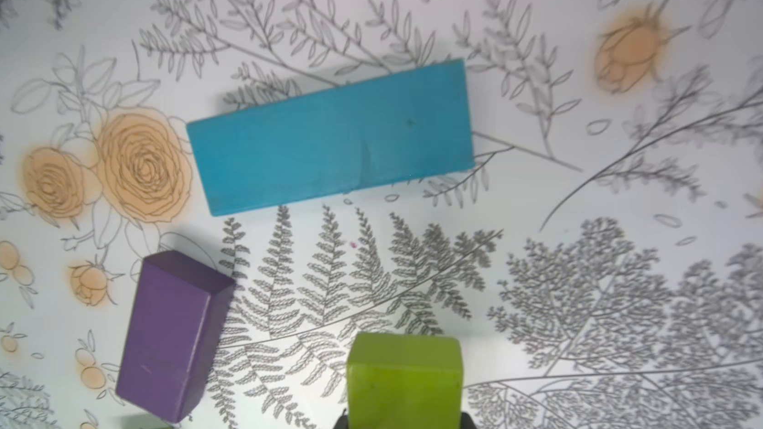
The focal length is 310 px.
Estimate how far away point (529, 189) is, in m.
0.107
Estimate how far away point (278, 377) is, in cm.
13.5
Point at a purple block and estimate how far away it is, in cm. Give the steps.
Pixel: (185, 294)
Edge pixels: (148, 411), (193, 259)
Size in the image = √((193 − 148)² + (411 − 259)²) = 159 px
Real size ≈ 6.3 cm
Depth = focal length × real size / size in the image = 310 × 6.3 / 159 = 12.3 cm
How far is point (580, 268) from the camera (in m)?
0.111
